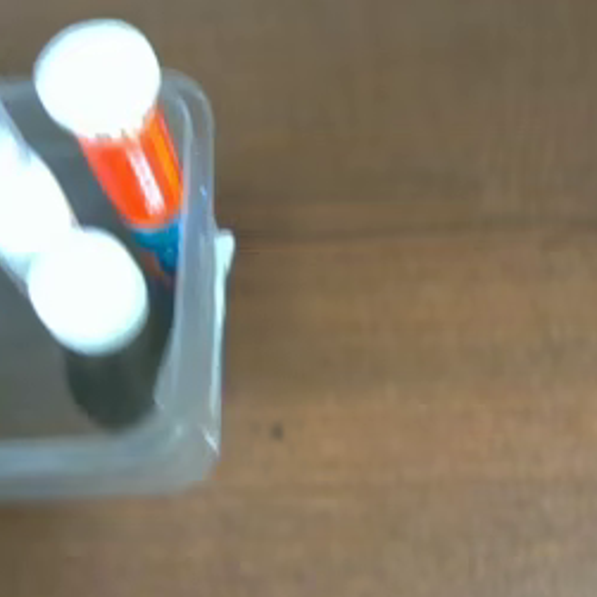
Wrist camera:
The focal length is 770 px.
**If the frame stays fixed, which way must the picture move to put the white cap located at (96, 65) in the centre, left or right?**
right

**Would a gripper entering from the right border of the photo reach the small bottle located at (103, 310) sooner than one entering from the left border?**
no

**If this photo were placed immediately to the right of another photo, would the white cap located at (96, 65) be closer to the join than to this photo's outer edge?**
yes

